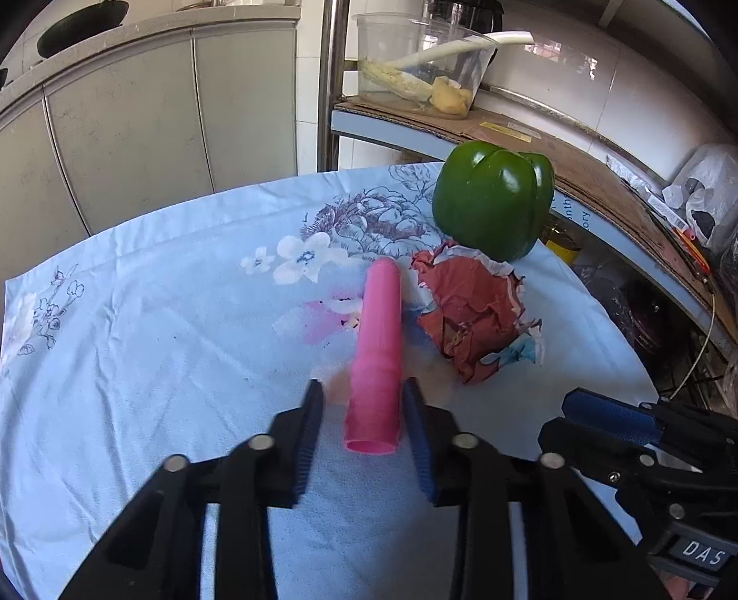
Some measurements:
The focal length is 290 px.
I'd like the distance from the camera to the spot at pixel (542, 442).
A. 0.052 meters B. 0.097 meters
B. 0.097 meters
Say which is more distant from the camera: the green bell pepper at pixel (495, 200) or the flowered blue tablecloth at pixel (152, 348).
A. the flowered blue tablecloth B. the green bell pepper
B. the green bell pepper
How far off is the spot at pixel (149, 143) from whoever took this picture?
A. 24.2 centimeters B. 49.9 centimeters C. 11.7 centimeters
B. 49.9 centimeters
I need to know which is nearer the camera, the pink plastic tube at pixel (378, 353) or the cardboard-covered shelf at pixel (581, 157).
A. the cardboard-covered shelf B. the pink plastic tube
B. the pink plastic tube
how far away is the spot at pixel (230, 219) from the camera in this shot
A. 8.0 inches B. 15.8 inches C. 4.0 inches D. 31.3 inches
A. 8.0 inches
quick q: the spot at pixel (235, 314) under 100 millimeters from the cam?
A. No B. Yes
A. No
